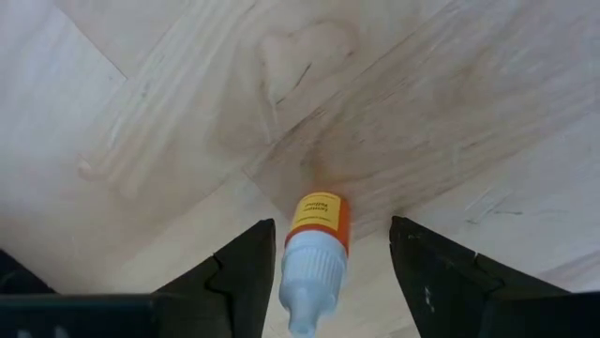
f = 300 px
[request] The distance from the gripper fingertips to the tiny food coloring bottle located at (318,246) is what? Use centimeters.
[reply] 2.5 cm
